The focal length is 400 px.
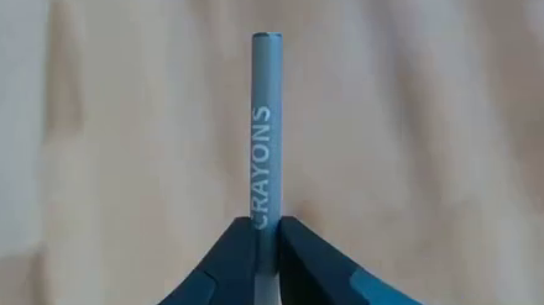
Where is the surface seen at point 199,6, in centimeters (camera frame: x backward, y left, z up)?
(-24.2, 4.4, 8.8)

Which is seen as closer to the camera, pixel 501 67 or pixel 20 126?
pixel 501 67

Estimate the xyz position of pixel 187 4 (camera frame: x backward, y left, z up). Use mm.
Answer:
(-243, 52, 90)

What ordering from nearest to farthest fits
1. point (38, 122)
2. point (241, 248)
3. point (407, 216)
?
point (241, 248) → point (407, 216) → point (38, 122)

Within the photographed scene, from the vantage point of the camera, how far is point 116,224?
22.5 cm

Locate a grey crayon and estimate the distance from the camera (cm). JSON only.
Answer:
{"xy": [263, 129], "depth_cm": 9.5}

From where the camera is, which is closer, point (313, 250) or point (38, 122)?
point (313, 250)

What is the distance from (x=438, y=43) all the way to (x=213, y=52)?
12.3cm

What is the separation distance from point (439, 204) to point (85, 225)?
0.643 ft

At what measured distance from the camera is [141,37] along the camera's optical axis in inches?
9.53

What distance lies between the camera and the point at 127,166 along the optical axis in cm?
23.0

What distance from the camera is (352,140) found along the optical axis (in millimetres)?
221

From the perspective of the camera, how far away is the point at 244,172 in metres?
0.22

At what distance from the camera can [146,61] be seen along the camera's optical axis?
0.24 meters

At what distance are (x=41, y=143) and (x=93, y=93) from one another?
4.6 cm

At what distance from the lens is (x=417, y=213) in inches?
8.35

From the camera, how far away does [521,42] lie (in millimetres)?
221

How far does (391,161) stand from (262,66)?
0.14m
